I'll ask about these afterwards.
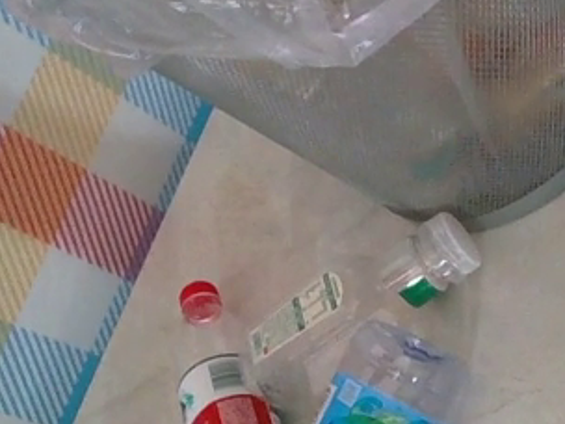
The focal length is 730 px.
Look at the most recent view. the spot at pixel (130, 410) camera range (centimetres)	65.5
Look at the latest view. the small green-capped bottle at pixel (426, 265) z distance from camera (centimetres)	42.0
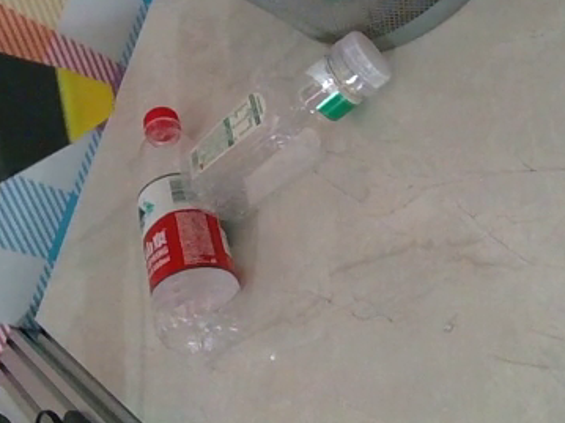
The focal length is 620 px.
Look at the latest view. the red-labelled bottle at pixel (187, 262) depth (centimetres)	42.5
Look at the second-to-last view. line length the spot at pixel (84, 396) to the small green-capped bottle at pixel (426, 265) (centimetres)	44.2
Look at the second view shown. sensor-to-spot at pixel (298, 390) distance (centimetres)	39.5
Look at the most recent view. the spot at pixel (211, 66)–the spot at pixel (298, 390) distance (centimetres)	32.7
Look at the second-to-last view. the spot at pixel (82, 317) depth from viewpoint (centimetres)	78.5
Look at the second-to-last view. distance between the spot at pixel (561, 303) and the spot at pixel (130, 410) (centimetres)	41.6
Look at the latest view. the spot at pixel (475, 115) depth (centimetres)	35.7
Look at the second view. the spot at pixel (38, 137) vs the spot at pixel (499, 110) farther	spot at pixel (499, 110)
